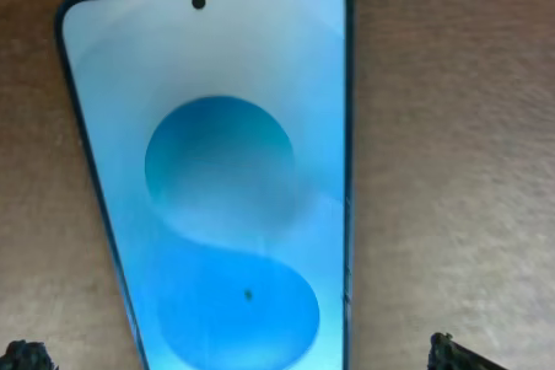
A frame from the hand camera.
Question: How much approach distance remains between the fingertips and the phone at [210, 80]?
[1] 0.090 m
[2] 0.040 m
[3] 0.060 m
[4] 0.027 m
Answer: [2] 0.040 m

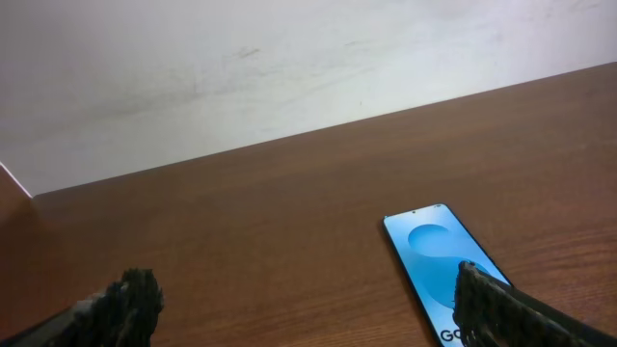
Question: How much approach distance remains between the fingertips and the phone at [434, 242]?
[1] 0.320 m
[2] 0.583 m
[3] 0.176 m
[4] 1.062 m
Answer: [3] 0.176 m

